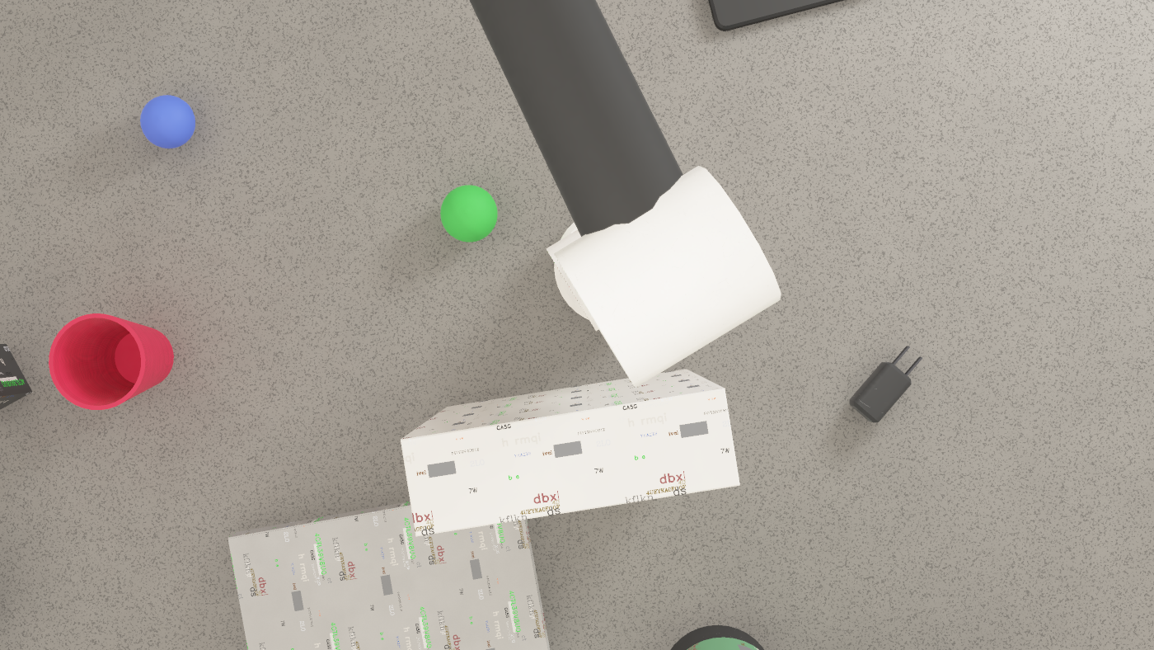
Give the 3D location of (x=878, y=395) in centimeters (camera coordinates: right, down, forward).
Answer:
(22.6, 5.3, 101.5)

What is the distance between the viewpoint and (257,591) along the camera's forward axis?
101.5 cm

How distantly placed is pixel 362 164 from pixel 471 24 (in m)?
0.136

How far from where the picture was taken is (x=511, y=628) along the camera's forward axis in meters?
1.015

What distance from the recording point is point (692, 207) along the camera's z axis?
55.2 centimetres

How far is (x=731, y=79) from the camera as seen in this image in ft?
3.408

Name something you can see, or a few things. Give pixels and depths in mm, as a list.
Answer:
- ball [167, 121]: 1000 mm

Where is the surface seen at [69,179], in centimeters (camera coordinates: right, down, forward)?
(-38.9, -11.2, 104.0)

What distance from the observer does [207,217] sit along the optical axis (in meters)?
1.040

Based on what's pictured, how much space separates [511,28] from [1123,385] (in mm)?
657

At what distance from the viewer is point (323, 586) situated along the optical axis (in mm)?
1015

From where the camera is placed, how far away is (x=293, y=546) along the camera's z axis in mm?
1015

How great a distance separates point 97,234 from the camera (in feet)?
3.413

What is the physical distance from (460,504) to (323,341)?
316 millimetres

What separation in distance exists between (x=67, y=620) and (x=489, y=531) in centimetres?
33.6
